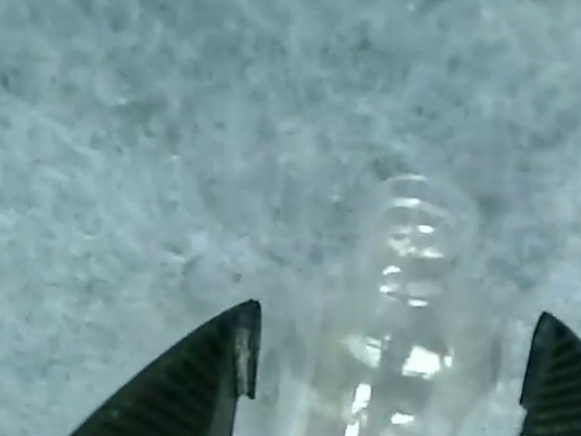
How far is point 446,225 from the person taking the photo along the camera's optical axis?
12.1 centimetres

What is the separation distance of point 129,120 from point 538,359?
0.093 meters

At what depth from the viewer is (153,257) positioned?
0.471ft

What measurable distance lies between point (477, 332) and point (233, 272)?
58mm

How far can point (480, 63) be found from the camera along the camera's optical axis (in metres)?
0.102

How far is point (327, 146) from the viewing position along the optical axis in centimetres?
11.7

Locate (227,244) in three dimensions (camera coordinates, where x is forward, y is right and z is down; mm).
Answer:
(136, -15, 6)

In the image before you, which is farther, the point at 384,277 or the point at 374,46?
the point at 384,277

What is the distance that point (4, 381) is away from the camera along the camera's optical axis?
18.4cm

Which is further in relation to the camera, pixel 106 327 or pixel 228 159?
pixel 106 327

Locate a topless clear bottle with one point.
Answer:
[394, 328]

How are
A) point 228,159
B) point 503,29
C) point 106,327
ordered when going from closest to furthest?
1. point 503,29
2. point 228,159
3. point 106,327

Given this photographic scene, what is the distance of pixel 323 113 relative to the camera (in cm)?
11.4

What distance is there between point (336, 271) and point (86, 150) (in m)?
0.062

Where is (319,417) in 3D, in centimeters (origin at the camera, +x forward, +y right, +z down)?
(15.6, 0.8, 5.3)

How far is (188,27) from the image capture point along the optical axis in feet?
0.365

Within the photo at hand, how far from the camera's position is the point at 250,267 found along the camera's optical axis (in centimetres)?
13.8

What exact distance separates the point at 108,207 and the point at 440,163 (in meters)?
0.076
